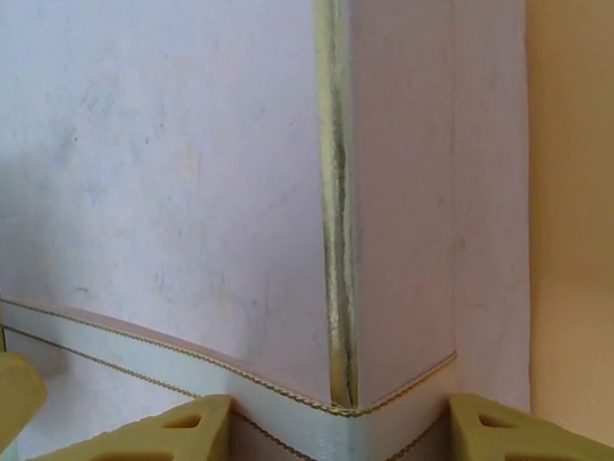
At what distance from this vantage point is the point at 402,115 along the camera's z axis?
7.9 centimetres

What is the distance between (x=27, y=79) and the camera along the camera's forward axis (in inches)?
5.65

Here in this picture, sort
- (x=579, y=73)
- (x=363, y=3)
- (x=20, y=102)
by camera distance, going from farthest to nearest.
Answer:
(x=20, y=102) > (x=579, y=73) > (x=363, y=3)

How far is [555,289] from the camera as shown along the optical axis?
12.5cm

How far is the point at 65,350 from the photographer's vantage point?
0.14 meters

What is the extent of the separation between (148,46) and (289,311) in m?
0.06

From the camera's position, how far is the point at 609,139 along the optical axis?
0.375 ft

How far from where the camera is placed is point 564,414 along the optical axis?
126 mm

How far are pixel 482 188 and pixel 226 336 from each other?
5.7cm

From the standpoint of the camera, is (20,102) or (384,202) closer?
(384,202)

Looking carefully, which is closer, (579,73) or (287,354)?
(287,354)

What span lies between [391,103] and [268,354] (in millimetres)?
44

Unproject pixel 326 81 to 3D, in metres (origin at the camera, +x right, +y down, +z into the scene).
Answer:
(0.003, -0.021, 0.072)

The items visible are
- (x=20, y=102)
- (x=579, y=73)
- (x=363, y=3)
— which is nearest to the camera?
(x=363, y=3)

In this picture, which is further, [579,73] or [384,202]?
[579,73]

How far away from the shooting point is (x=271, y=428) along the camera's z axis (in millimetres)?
85

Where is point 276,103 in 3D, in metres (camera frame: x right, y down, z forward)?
(-0.004, -0.019, 0.079)

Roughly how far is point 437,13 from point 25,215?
127mm

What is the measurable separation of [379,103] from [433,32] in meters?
0.02

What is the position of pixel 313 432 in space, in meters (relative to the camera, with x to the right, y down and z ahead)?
(0.001, 0.030, 0.078)

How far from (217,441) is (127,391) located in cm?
5.2

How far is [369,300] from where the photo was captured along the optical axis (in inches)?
2.93

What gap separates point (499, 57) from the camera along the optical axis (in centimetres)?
10.6
